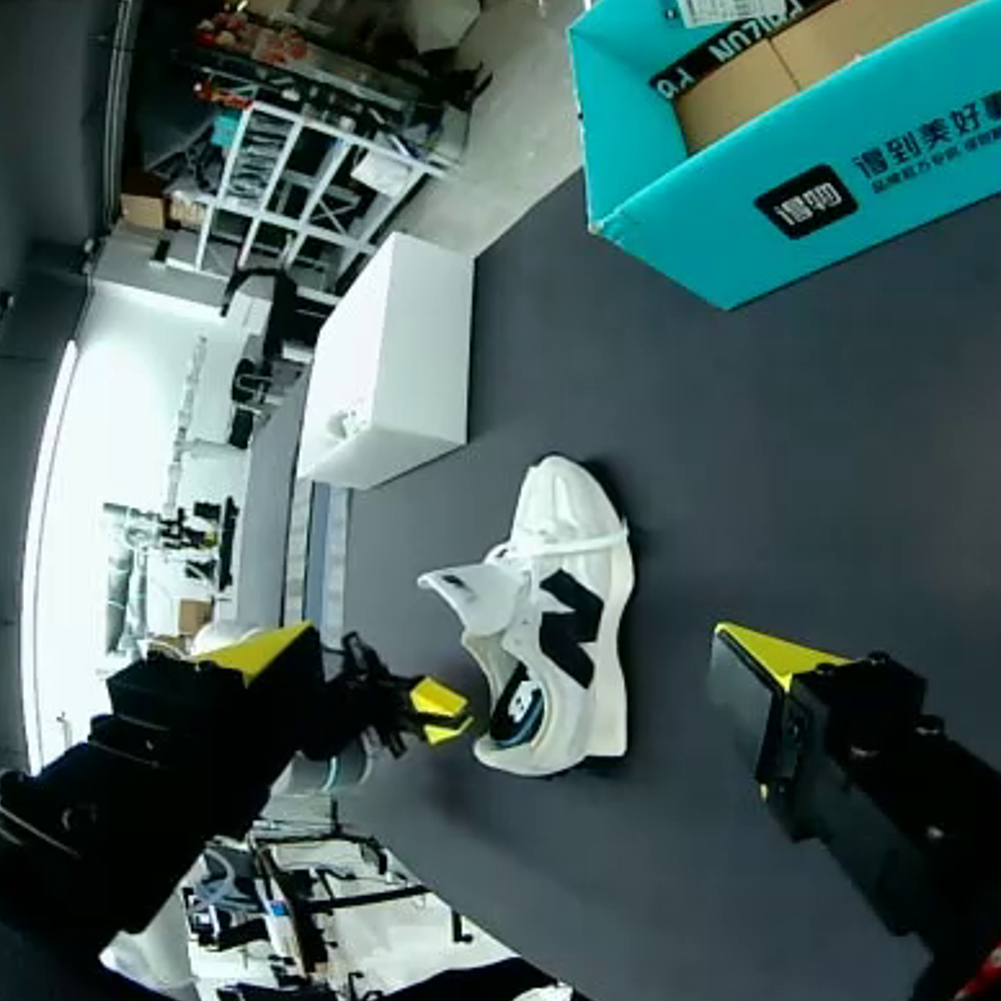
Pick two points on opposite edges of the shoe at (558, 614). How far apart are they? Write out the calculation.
Actual size ≈ 14.9 cm
Endpoints: (464, 646), (630, 591)
Apparent size = sqrt((630 - 464)^2 + (646 - 591)^2) = 175 px
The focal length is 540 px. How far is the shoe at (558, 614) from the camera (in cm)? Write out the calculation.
Depth = focal length * actual size / apparent size = 540 * 14.9 / 175 = 46.0 cm
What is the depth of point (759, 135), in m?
0.242
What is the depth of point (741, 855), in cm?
29.1
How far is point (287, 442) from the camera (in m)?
1.801
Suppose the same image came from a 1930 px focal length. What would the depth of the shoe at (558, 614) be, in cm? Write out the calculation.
Depth = focal length * actual size / apparent size = 1930 * 14.9 / 175 = 164.3 cm
